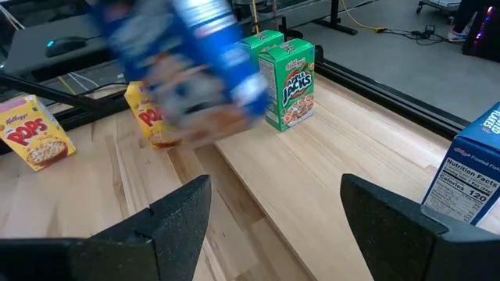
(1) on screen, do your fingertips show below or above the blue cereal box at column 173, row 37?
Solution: below
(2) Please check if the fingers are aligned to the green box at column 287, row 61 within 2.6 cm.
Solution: no
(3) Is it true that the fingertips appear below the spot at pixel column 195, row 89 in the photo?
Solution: yes
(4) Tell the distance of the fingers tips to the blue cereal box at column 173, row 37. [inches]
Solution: 5.2
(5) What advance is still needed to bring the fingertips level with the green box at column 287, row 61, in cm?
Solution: 26.8
